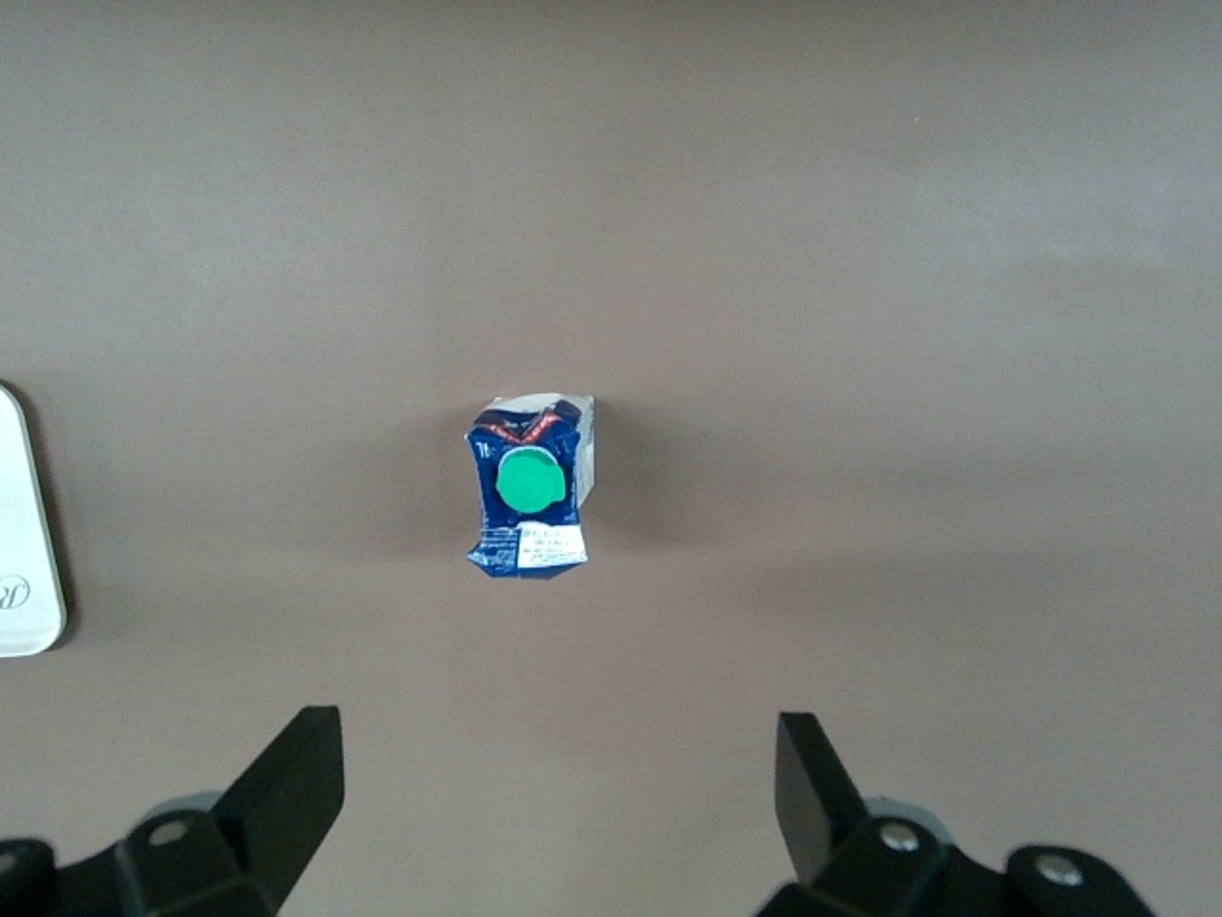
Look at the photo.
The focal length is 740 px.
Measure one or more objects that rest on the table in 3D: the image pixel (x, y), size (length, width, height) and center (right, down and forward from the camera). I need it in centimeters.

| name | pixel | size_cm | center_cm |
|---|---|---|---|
| blue and white packet | [533, 453] | [8.3, 6.1, 19.2] | [-4.2, 0.2, 46.6] |

